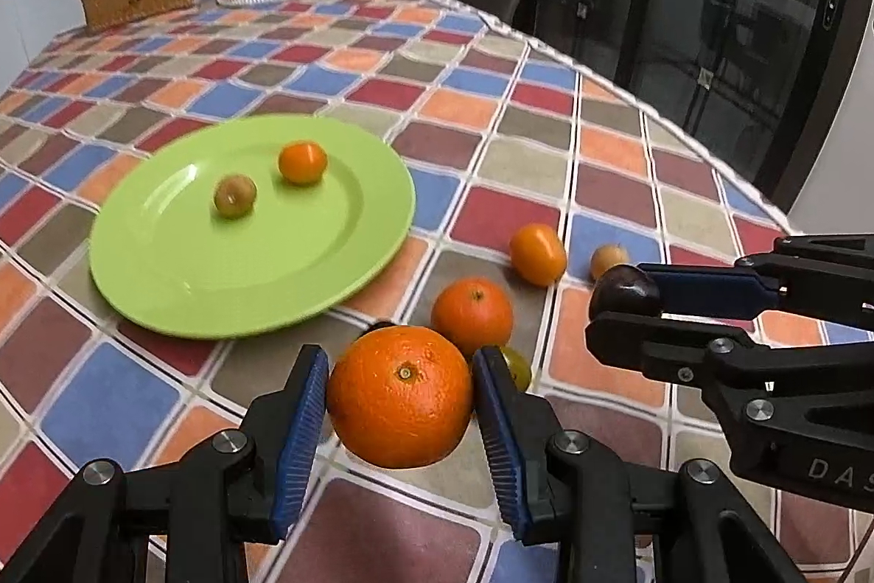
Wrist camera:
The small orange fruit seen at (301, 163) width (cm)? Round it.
Around 3 cm across.
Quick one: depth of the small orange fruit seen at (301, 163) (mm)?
Roughly 302 mm from the viewpoint.
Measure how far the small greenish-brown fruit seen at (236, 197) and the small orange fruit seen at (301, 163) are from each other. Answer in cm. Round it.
Around 5 cm.
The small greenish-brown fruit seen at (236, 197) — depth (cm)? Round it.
Its depth is about 28 cm.
